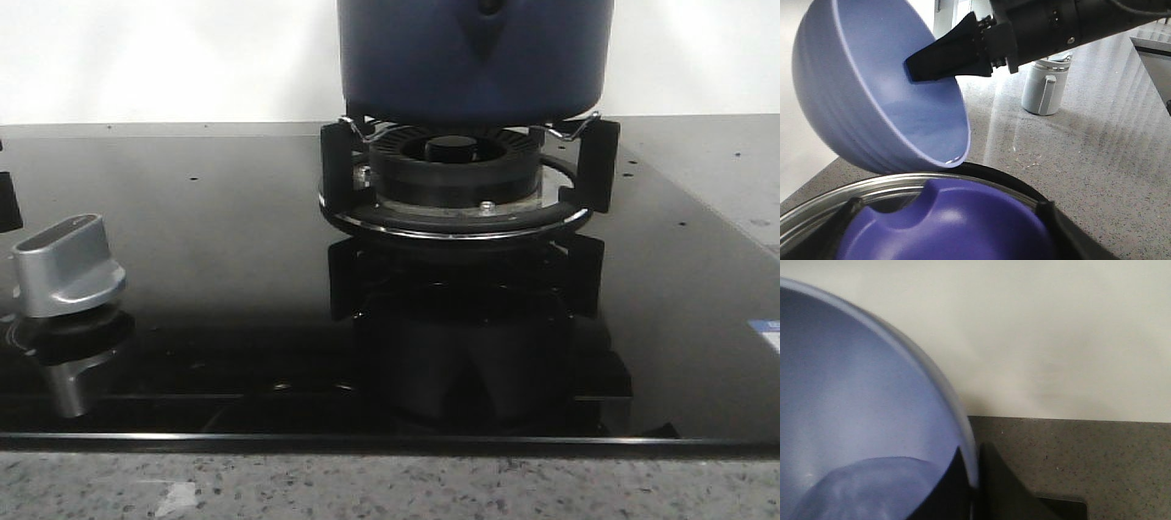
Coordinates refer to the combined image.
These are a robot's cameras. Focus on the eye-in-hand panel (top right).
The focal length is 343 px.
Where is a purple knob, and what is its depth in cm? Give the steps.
Pixel: (946, 253)
Edges: (839, 243), (1052, 243)
Span in the image = 1052 - 839 = 213 px
Real span ≈ 5.4 cm
Distance from the camera = focal length * real span / span in the image = 343 * 5.4 / 213 = 8.7 cm
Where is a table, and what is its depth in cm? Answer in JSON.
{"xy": [1091, 176], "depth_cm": 58.4}
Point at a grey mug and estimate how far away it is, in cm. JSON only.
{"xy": [1046, 86], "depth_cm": 72.1}
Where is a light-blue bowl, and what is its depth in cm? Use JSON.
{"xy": [869, 92], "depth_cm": 18.0}
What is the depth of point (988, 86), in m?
0.896
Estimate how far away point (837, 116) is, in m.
0.192
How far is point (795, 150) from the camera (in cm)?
44.9
